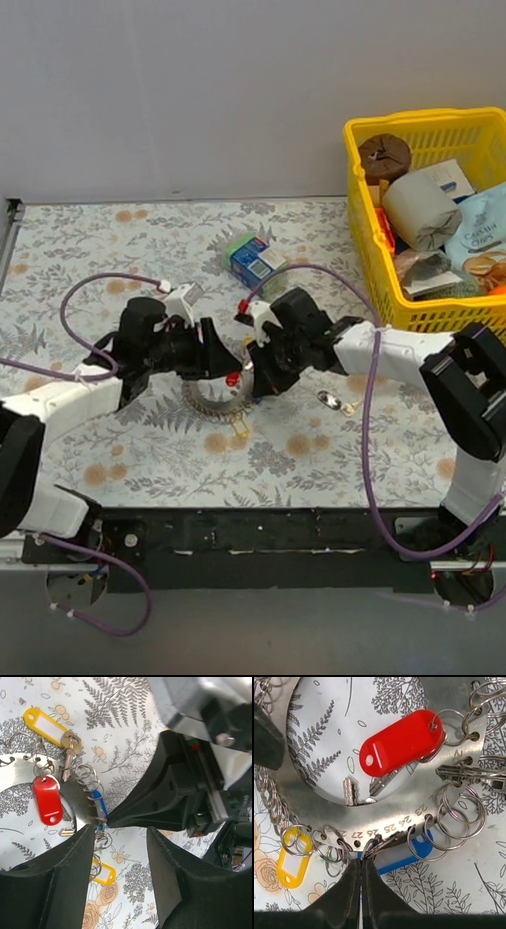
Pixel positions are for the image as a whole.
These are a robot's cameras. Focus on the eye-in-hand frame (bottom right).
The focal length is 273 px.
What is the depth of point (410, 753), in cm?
13.5
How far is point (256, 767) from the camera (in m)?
0.183
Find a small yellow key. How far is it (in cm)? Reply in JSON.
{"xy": [293, 867], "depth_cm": 19.4}
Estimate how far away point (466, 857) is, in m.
0.146
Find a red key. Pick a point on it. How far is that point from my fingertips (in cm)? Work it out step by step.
Where the fingertips would meet: at (362, 865), depth ≈ 14.9 cm
Red key: at (402, 740), depth ≈ 13.5 cm
Forward = object depth - fingertip depth = 13.5 - 14.9 = -1.4 cm
Right of the fingertips ≈ 2.0 cm
Down from the fingertips ≈ -6.3 cm
Distance = sqrt(forward^2 + right^2 + down^2) = sqrt((-1.4)^2 + 2.0^2 + (-6.3)^2) = 6.8 cm
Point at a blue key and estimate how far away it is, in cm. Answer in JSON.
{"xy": [409, 856], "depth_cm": 15.5}
